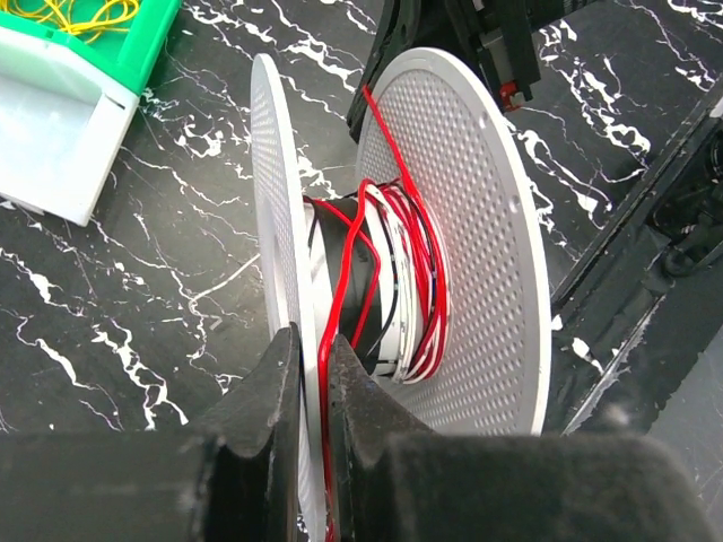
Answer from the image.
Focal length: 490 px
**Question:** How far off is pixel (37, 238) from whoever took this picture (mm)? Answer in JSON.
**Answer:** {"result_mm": 403}

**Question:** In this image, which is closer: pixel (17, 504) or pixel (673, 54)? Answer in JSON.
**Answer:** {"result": "pixel (17, 504)"}

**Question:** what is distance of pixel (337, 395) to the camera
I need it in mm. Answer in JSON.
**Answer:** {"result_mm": 90}

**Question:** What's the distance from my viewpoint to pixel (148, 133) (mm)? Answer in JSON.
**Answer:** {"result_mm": 427}

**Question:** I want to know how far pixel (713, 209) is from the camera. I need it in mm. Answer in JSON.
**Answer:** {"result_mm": 451}

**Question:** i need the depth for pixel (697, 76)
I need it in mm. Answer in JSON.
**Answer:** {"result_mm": 490}

